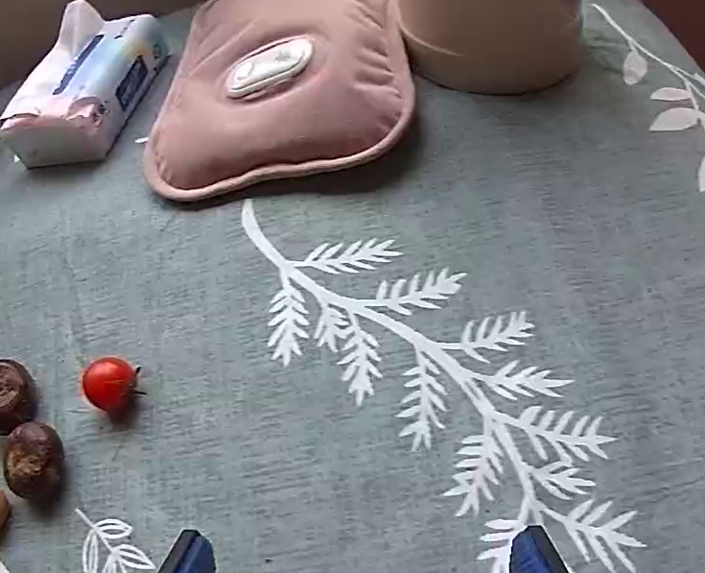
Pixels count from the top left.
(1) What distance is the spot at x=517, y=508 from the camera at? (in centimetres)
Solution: 21.8 cm.
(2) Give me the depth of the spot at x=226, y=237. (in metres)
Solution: 0.324 m.
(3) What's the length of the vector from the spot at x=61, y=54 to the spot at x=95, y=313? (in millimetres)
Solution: 248 mm.
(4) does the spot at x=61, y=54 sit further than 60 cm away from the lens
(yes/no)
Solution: No.
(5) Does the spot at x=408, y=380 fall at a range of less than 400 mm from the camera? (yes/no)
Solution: Yes.
